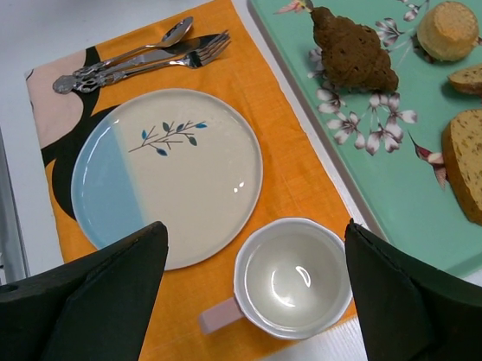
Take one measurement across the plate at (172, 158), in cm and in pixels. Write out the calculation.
Real size ≈ 20.7 cm
Edge pixels: (82, 148), (255, 203)
Apparent size = √((255 - 82)² + (203 - 148)²) = 182 px
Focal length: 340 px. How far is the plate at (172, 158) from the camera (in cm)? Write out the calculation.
Depth = focal length × real size / apparent size = 340 × 20.7 / 182 = 38.7 cm
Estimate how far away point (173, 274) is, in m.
0.341
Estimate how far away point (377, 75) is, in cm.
36.8
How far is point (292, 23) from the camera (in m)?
0.435
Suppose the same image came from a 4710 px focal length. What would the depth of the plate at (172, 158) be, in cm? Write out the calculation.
Depth = focal length × real size / apparent size = 4710 × 20.7 / 182 = 535.7 cm
